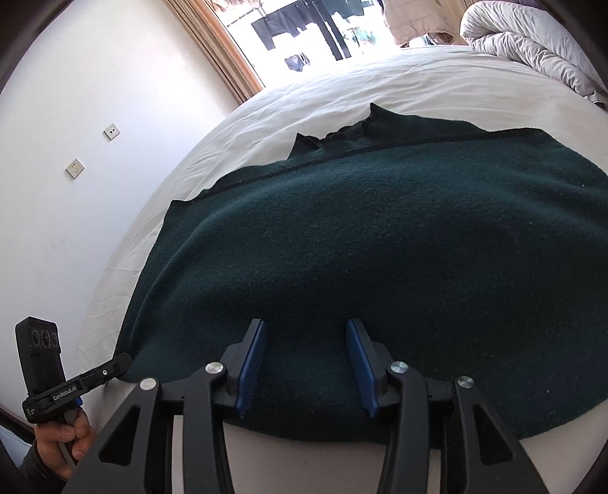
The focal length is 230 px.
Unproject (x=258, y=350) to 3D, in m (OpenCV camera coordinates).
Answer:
(-0.022, 0.040, 0.101)

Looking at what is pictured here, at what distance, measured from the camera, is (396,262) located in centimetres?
12.9

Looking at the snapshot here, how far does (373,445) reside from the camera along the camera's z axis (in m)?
0.096

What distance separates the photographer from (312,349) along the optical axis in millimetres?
130

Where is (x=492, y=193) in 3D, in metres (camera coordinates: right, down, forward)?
(0.129, -0.048, 0.116)

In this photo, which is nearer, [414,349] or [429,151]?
[414,349]

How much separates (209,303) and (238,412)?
0.125 meters

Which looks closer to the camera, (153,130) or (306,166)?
(306,166)

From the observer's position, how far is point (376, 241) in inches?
5.41

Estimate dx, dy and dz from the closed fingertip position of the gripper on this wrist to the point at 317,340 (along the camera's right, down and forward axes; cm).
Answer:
(0.6, 0.8, 0.2)

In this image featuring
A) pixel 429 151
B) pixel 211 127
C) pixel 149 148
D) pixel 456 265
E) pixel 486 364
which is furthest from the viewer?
pixel 211 127

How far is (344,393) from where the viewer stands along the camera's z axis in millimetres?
106

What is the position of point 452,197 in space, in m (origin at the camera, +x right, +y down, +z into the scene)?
(0.099, -0.046, 0.130)

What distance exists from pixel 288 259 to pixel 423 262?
0.089 meters

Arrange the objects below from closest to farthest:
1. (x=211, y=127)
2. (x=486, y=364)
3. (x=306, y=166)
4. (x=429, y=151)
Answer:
(x=486, y=364) → (x=429, y=151) → (x=306, y=166) → (x=211, y=127)

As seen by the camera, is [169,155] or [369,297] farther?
[169,155]

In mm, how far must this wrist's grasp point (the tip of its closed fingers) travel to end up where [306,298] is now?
21

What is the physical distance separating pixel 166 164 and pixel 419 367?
1759 millimetres

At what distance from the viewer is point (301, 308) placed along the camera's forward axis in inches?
5.60

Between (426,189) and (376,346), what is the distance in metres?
0.116

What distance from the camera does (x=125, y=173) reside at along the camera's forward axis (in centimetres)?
103.5

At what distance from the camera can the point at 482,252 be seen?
0.348ft

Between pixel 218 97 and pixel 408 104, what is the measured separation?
220.3 cm

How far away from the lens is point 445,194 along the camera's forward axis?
134 millimetres

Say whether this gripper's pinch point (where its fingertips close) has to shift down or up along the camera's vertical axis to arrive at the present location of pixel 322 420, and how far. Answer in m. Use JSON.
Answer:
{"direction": "down", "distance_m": 0.046}

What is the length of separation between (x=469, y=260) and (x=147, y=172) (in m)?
1.665

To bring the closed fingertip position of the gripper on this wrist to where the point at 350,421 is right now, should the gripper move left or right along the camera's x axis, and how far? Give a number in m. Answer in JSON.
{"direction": "right", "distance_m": 0.022}
